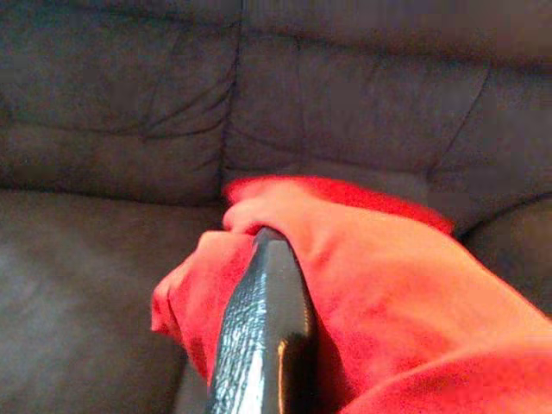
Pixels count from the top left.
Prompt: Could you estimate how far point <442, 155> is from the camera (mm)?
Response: 570

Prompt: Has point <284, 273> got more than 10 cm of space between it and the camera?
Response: No

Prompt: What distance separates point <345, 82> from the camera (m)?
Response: 0.540

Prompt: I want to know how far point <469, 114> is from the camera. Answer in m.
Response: 0.550

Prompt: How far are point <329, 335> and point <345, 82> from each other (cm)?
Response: 53.2

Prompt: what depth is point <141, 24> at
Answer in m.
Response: 0.523

